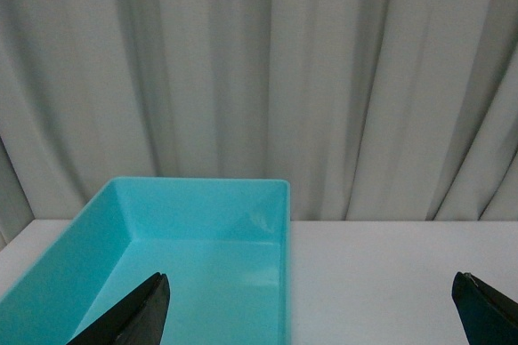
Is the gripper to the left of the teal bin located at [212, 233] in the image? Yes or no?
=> no
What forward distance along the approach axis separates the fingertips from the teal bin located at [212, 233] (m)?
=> 0.340 meters
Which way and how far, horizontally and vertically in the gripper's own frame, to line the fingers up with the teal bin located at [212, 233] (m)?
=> 0.096 meters left, 0.225 meters down
